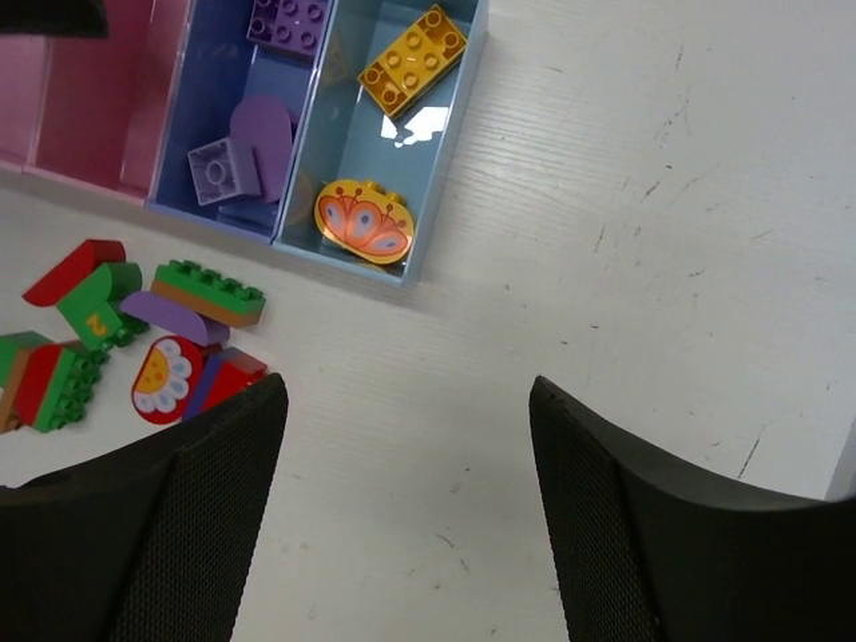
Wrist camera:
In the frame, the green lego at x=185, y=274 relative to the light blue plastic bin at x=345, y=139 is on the left.
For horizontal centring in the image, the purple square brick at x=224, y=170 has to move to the right.
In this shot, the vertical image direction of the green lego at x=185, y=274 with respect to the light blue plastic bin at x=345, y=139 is down.
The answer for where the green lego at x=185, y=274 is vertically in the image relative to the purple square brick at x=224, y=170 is down.
